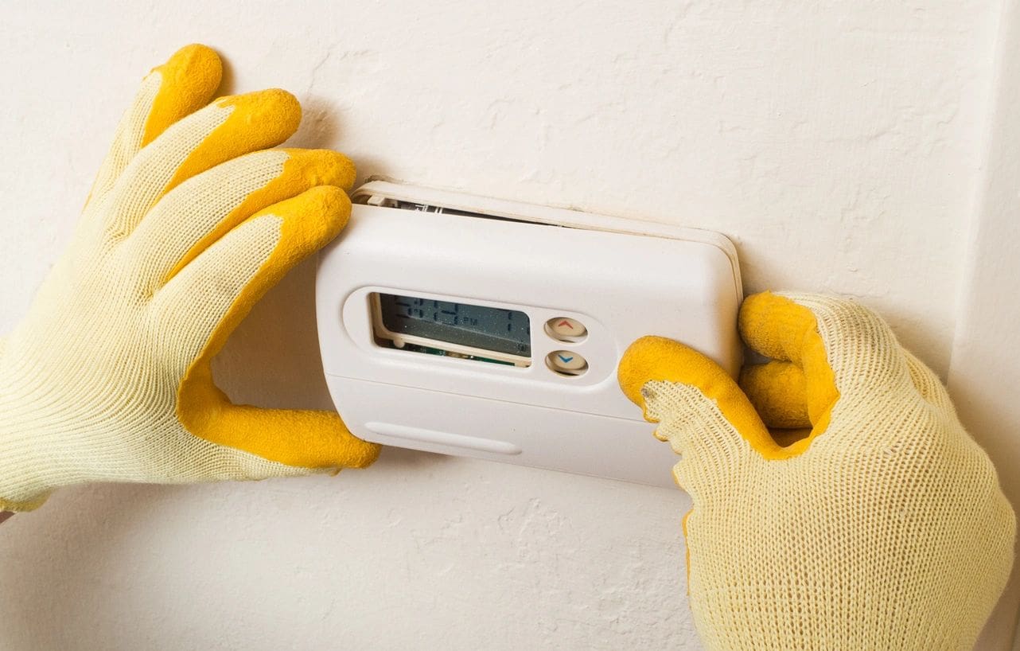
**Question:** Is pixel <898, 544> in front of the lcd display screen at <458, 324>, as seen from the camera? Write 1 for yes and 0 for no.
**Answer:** 1

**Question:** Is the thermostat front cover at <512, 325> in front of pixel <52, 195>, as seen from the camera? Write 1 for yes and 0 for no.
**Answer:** 1

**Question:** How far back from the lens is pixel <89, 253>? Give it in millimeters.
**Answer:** 511 mm

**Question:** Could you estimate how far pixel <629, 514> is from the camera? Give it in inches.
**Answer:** 22.3 in

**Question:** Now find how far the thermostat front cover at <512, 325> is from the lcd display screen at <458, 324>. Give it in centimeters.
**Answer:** 2.1 cm

